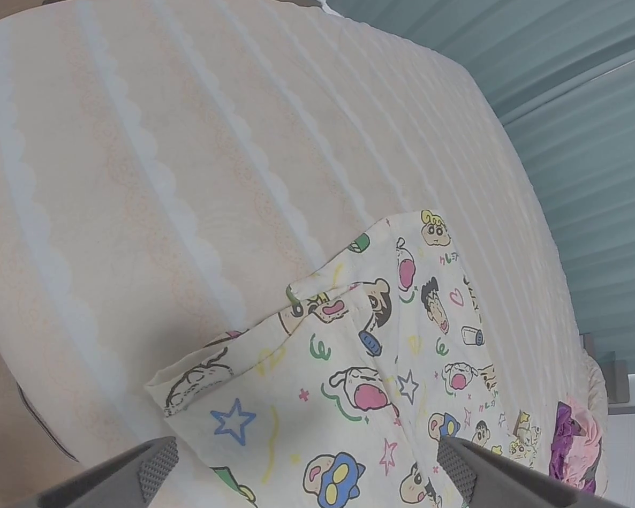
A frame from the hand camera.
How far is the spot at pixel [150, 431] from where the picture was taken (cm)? 10.5 centimeters.
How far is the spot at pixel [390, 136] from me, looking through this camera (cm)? 35.0 centimeters.
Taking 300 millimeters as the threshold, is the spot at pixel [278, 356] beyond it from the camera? No.
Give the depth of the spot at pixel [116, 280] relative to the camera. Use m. 0.124 meters.
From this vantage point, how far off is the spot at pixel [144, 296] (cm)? 13.0 centimeters.
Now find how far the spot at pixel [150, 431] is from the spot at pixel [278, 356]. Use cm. 8.0 centimeters.
